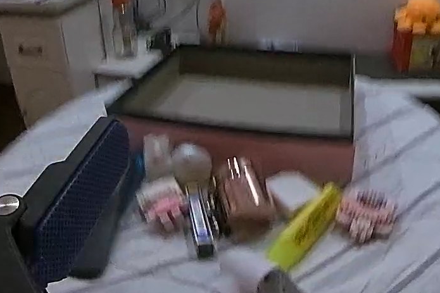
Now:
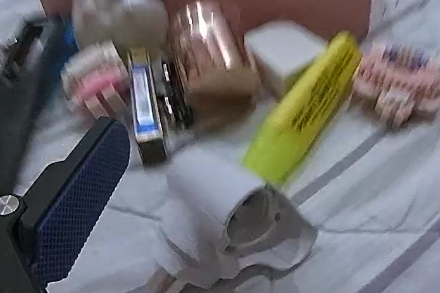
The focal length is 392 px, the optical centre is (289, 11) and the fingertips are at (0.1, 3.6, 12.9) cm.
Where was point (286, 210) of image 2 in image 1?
[289, 285]
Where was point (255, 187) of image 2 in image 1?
[273, 266]
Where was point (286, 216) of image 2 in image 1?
[289, 288]
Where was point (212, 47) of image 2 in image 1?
[246, 189]
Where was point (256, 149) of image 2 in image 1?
[272, 251]
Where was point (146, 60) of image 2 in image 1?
[197, 190]
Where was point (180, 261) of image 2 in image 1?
out of view
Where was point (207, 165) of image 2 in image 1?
[247, 257]
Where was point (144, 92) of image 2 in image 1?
[199, 214]
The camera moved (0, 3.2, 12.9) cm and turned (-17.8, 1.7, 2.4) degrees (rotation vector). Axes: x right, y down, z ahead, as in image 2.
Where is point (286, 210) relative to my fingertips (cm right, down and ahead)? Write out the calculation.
In image 1: (289, 285)
Lens distortion: too large to triangulate
Depth by eye ≈ 14.7 cm
Right of the camera ≈ -0.1 cm
Down from the camera ≈ 8.2 cm
From the fingertips = (right, down, depth) - fingertips = (-0.1, 8.2, 14.7) - (0.1, 3.6, 12.9) = (-0.2, 4.6, 1.8) cm
Between the fingers? no
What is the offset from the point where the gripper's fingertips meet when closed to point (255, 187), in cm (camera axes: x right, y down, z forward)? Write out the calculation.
In image 1: (273, 266)
Lens distortion: too large to triangulate
Depth by eye ≈ 12.7 cm
Right of the camera ≈ -1.2 cm
Down from the camera ≈ 6.1 cm
From the fingertips = (right, down, depth) - fingertips = (-1.2, 6.1, 12.7) - (0.1, 3.6, 12.9) = (-1.3, 2.5, -0.2) cm
Between the fingers? no
